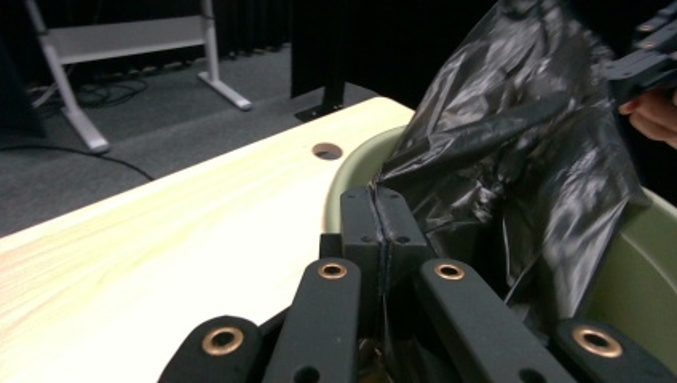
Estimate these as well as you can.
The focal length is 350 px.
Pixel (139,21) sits 67.2 inches from the camera.
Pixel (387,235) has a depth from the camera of 3.3 inches.
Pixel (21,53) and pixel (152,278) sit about 80.6 inches from each other.
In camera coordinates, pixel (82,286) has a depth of 13.0 inches.
